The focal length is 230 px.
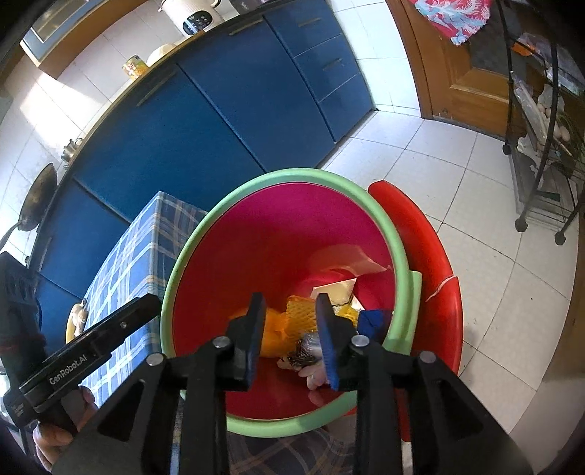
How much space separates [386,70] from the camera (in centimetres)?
78.6

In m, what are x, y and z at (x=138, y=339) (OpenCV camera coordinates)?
(-0.171, 0.109, 0.191)

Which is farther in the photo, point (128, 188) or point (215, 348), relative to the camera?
point (128, 188)

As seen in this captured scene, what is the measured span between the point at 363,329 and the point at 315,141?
859mm

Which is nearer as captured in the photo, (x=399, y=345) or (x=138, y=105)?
(x=399, y=345)

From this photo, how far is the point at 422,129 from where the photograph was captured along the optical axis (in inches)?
33.46

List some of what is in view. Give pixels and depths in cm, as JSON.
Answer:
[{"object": "red bin", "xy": [278, 233], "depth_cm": 30.1}]

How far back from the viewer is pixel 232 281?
0.991 ft

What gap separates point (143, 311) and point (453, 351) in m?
0.228

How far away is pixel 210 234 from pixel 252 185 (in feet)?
0.254

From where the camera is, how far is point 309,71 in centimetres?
73.4

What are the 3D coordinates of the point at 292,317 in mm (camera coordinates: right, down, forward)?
(2, 117, 336)

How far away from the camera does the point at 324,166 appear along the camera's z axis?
1.032m

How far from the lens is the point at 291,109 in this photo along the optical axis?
78.3 centimetres

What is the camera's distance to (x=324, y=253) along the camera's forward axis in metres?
0.338

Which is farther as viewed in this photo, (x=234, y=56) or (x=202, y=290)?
(x=234, y=56)

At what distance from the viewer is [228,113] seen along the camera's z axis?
647 mm

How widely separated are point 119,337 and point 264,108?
0.824m
